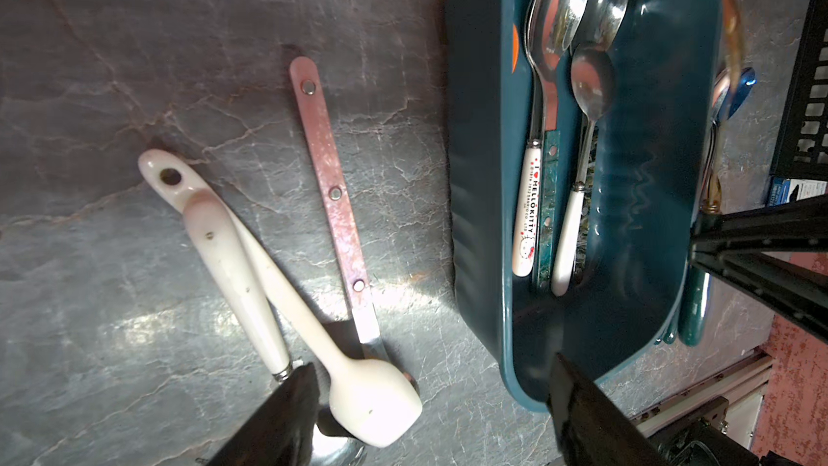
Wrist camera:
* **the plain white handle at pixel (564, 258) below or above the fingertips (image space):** above
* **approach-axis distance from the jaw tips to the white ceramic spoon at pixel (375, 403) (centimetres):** 4.2
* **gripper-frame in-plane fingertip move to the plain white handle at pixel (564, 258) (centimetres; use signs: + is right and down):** (9.5, 6.3)
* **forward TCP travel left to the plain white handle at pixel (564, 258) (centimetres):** 13.4
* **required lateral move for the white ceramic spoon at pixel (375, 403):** left
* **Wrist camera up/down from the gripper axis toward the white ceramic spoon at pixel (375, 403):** down
